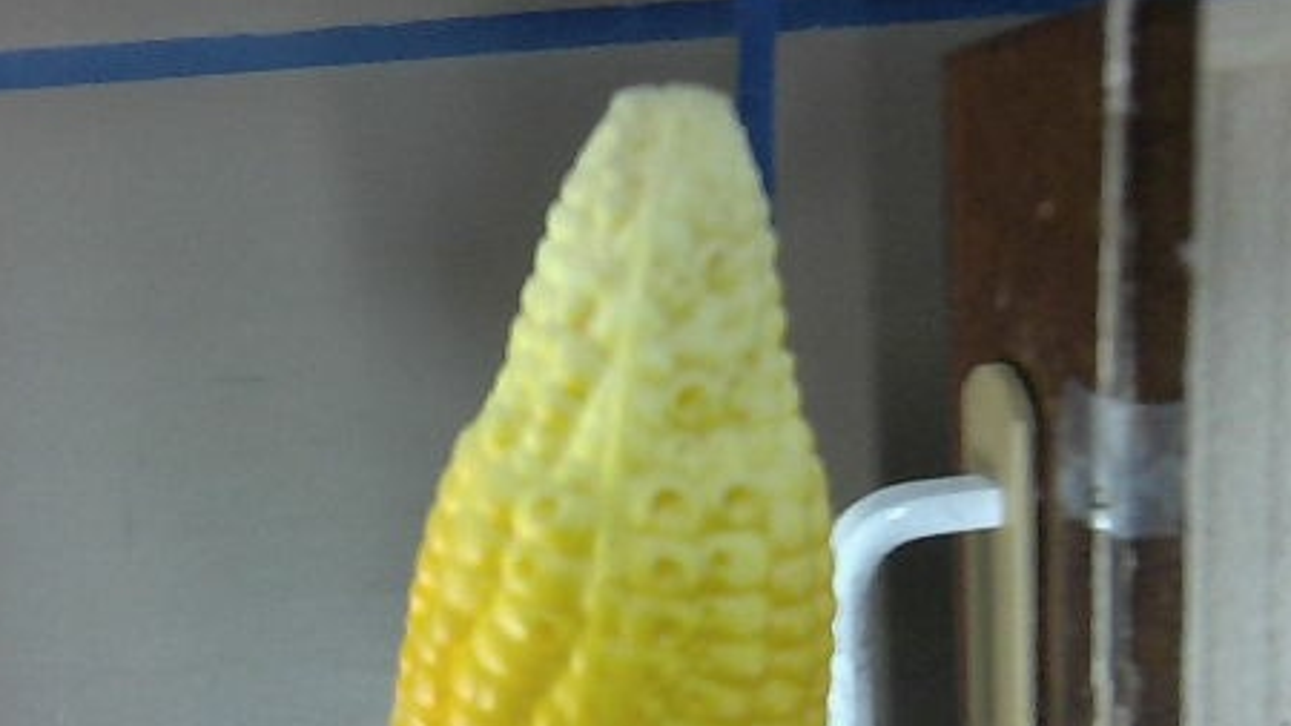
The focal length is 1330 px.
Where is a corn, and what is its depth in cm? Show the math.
Position in the image: (621, 612)
Opposite edges: (409, 615), (826, 654)
Span in the image = √((826 − 409)² + (654 − 615)²) = 419 px
Actual span ≈ 4.0 cm
Distance from the camera = focal length × actual span / span in the image = 1330 × 4.0 / 419 = 12.7 cm
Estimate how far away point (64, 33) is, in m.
0.35
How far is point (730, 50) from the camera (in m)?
0.36
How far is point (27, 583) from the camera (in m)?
0.39
